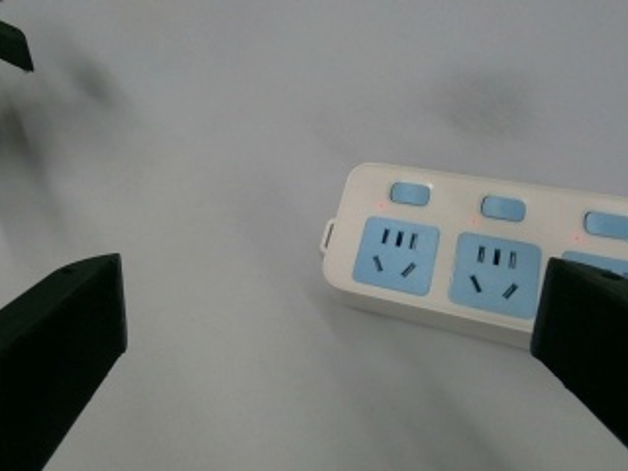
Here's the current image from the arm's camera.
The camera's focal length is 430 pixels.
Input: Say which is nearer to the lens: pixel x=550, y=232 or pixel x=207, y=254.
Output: Pixel x=550, y=232
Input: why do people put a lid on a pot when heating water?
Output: a lid keeps the heat in so the water boils faster.
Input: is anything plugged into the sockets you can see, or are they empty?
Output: they're empty
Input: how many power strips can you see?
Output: there's just one power strip.
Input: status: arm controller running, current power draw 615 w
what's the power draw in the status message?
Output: the power draw is 615 w.
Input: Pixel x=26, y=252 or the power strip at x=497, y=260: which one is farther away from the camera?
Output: Pixel x=26, y=252
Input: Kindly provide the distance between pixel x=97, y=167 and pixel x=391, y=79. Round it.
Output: 21 cm
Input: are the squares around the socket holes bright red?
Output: no, they're light blue.
